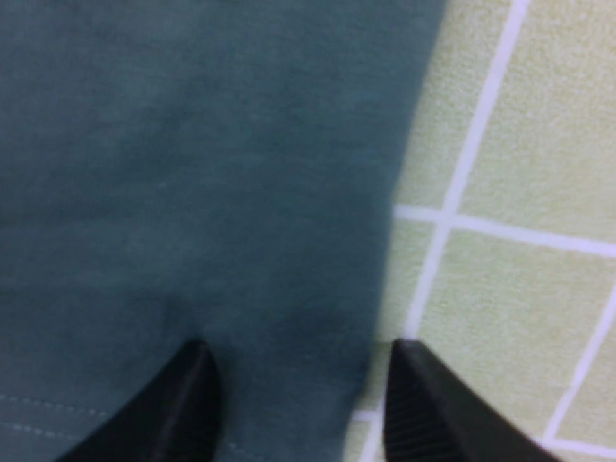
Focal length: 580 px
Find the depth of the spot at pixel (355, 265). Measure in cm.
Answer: About 10.9 cm.
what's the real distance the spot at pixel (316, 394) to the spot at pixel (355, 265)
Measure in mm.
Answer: About 30 mm.
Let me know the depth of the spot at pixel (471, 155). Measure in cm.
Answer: About 10.4 cm.
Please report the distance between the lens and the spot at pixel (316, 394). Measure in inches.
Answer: About 4.7 in.
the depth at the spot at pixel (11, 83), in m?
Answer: About 0.092 m.
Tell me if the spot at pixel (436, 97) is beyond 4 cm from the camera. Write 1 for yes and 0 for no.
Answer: 1
